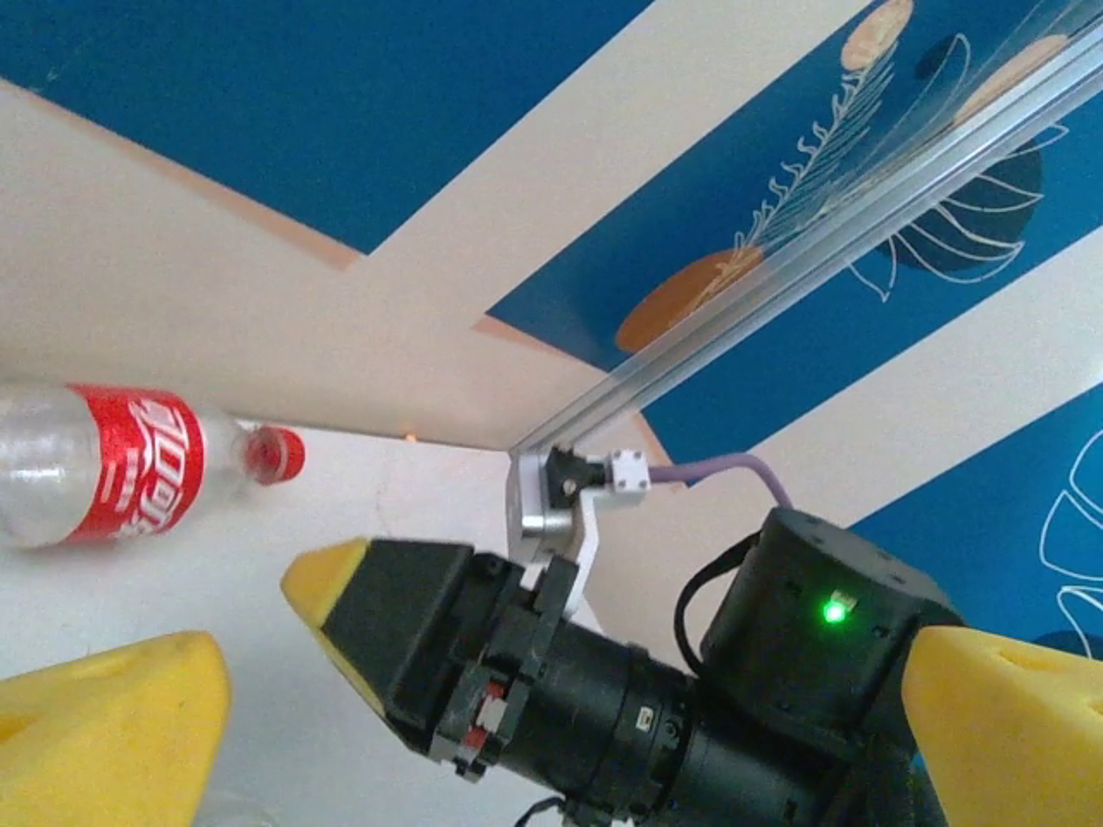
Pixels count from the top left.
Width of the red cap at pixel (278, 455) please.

29 millimeters.

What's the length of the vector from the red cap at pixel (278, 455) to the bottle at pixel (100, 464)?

102 millimeters.

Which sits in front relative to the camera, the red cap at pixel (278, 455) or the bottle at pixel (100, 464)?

The bottle.

